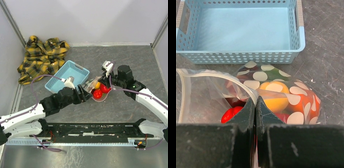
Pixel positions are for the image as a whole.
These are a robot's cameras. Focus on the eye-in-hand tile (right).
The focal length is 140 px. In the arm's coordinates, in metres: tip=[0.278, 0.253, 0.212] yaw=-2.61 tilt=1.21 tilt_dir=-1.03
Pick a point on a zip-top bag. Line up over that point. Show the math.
Zip-top bag: at (261, 75)
Spot straight below the gripper: (255, 97)
Error right in the image ≈ 0.007 m
Error up in the image ≈ 0.065 m
Image right, in the arm's axes = (cos(yaw), sin(yaw)) = (cos(-2.61), sin(-2.61)) = (-0.862, -0.507)
Image up, in the arm's axes = (-sin(yaw), cos(yaw)) = (0.507, -0.862)
Move = error right × image right + error up × image up = 0.007 × (-0.862, -0.507) + 0.065 × (0.507, -0.862) = (0.027, -0.060) m
Goal = tip + move = (0.278, 0.253) + (0.027, -0.060) = (0.305, 0.193) m
Distance to move = √(0.027² + (-0.060)²) = 0.066 m
Lined up already (within 0.02 m)? 0.066 ≥ 0.02, so no
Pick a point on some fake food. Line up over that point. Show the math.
Fake food: at (273, 97)
Spot straight below the gripper: (255, 97)
Error right in the image ≈ 0.025 m
Error up in the image ≈ 0.013 m
Image right, in the arm's axes = (cos(yaw), sin(yaw)) = (cos(-2.61), sin(-2.61)) = (-0.862, -0.507)
Image up, in the arm's axes = (-sin(yaw), cos(yaw)) = (0.507, -0.862)
Move = error right × image right + error up × image up = 0.025 × (-0.862, -0.507) + 0.013 × (0.507, -0.862) = (-0.015, -0.024) m
Goal = tip + move = (0.278, 0.253) + (-0.015, -0.024) = (0.263, 0.229) m
Distance to move = √((-0.015)² + (-0.024)²) = 0.028 m
Lined up already (within 0.02 m)? 0.028 ≥ 0.02, so no
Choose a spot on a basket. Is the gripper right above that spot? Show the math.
Basket: at (239, 56)
Spot straight below the gripper: (255, 97)
Error right in the image ≈ -0.044 m
Error up in the image ≈ 0.131 m
Image right, in the arm's axes = (cos(yaw), sin(yaw)) = (cos(-2.61), sin(-2.61)) = (-0.862, -0.507)
Image up, in the arm's axes = (-sin(yaw), cos(yaw)) = (0.507, -0.862)
Move = error right × image right + error up × image up = -0.044 × (-0.862, -0.507) + 0.131 × (0.507, -0.862) = (0.104, -0.091) m
Goal = tip + move = (0.278, 0.253) + (0.104, -0.091) = (0.382, 0.162) m
Distance to move = √(0.104² + (-0.091)²) = 0.138 m
Lined up (within 0.02 m)? 0.138 ≥ 0.02, so no
